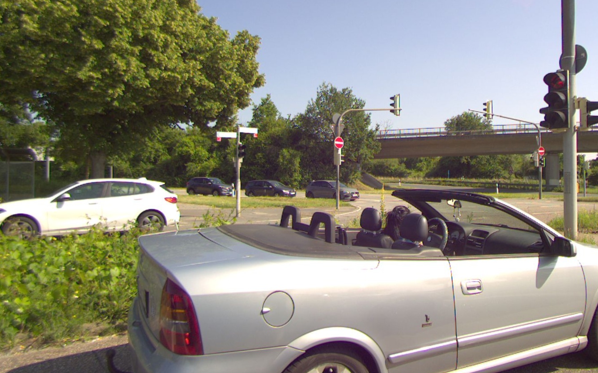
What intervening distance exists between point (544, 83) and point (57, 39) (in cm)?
1720

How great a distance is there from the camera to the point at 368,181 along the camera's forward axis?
58244 millimetres

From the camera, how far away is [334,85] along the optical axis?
159 feet

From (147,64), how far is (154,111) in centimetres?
452

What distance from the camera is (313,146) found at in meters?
51.9

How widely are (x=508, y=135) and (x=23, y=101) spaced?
162 feet

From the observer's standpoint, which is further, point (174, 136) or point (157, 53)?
point (174, 136)

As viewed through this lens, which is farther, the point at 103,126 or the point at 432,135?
the point at 432,135

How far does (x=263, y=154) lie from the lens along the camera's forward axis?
50594 millimetres

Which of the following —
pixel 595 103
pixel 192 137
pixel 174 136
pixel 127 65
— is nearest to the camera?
pixel 595 103

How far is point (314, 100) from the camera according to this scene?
48828 millimetres

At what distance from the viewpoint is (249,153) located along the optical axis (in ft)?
166

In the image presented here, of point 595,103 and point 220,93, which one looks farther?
point 220,93

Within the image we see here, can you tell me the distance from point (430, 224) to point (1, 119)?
3514 cm

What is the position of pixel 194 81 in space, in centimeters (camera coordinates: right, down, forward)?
(-443, -437, 1931)

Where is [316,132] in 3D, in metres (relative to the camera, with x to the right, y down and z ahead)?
(1.95, -5.68, 47.81)

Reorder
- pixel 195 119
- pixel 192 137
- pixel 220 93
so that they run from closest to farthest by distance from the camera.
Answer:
pixel 220 93, pixel 195 119, pixel 192 137

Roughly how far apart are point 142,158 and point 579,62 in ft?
197

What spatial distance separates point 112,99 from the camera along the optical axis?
18.0 metres

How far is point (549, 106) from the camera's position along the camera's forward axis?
826 centimetres

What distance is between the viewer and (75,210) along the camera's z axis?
11.0m

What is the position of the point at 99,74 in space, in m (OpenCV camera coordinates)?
(-7.66, -4.21, 17.83)

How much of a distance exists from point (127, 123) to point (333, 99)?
30.9 metres
